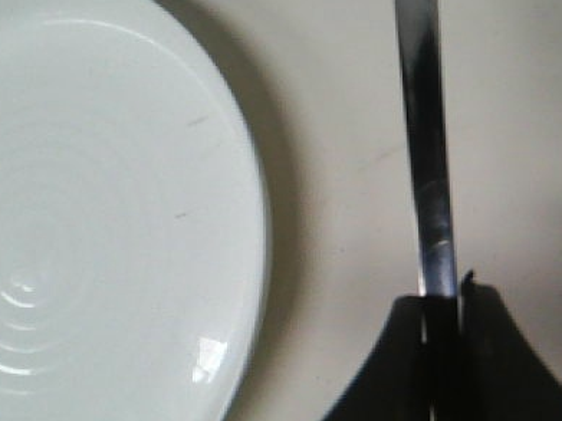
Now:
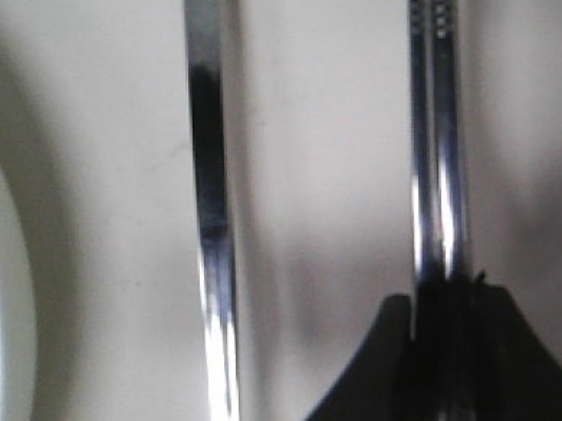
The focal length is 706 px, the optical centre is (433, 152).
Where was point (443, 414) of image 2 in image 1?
moved
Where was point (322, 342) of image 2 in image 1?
hidden
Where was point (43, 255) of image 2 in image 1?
[277, 225]
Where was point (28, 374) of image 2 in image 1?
[259, 307]
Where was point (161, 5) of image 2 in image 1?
[382, 58]
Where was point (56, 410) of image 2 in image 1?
[270, 341]
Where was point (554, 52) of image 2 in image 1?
out of view
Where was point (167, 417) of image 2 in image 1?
[352, 351]
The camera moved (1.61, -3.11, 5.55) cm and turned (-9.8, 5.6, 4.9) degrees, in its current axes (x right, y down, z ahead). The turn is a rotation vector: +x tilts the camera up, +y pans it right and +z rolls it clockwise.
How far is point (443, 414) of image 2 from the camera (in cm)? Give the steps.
Same point in image 1: it moved, so can't triangulate
Estimated depth ≈ 11.1 cm
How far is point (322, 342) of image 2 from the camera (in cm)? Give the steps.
Same point in image 1: hidden, so can't triangulate
Estimated depth ≈ 14.3 cm
